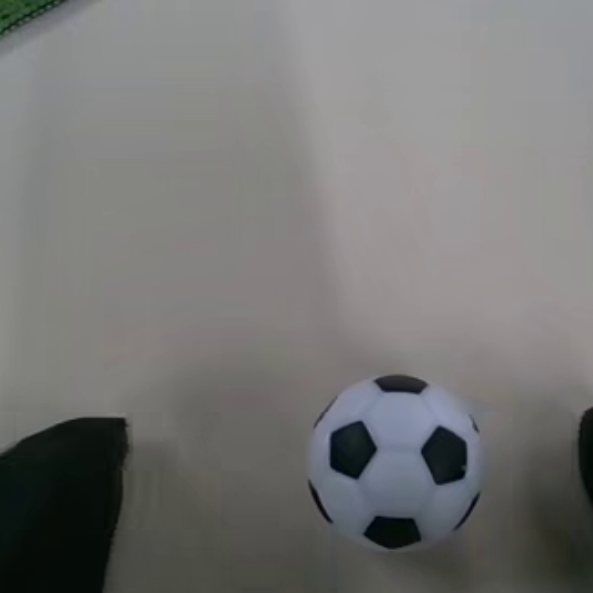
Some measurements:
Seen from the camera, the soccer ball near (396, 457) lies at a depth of 0.082m.
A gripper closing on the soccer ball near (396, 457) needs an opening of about 0.021m.
